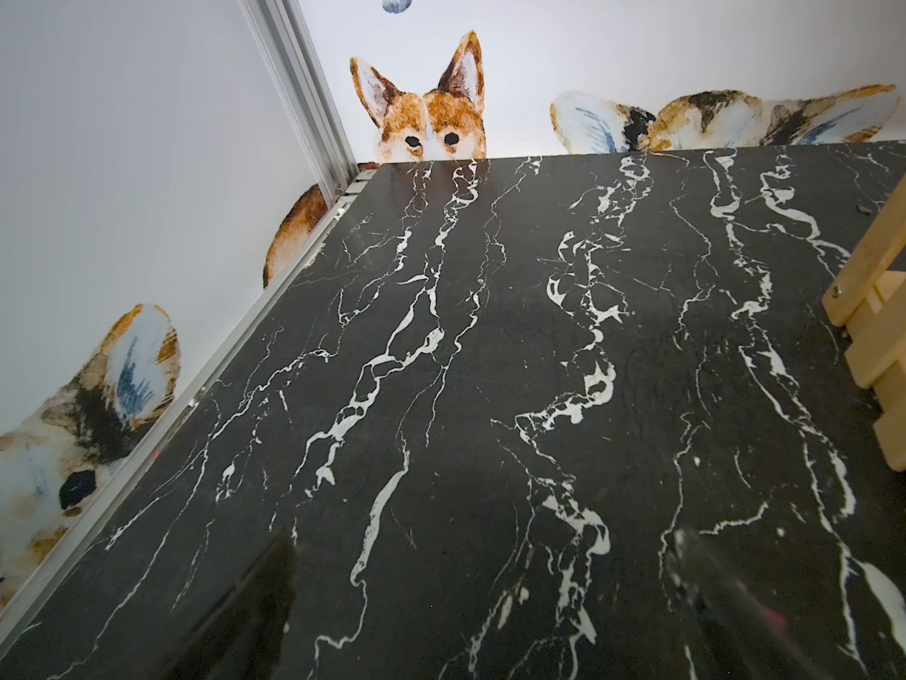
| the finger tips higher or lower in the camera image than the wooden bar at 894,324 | Lower. |
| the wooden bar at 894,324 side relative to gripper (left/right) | Right. |
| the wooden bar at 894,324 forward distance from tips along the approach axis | 3.4 in. |
